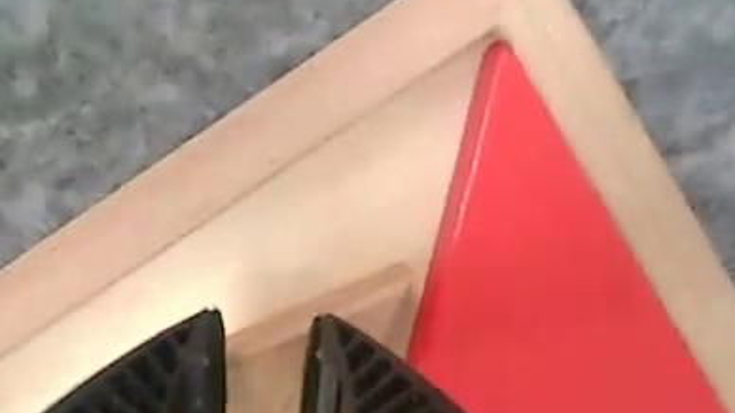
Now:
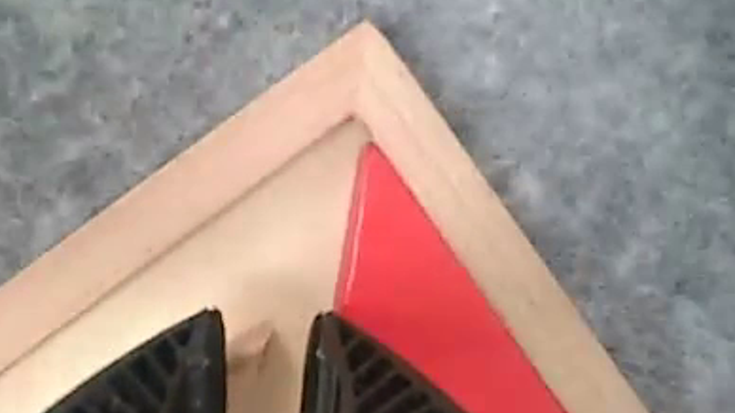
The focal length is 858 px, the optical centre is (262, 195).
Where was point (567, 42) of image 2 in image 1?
out of view
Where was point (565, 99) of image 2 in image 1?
out of view
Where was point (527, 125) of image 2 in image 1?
out of view
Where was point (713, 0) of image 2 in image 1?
out of view
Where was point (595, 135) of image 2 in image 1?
out of view
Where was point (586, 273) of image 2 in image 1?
out of view
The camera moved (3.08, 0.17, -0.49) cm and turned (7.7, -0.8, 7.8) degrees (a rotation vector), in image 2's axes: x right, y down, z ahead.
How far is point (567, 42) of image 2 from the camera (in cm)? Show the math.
Same point in image 1: out of view, so can't triangulate
Estimated depth ≈ 13.1 cm
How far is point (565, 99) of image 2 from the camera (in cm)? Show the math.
Same point in image 1: out of view, so can't triangulate
Estimated depth ≈ 13.2 cm
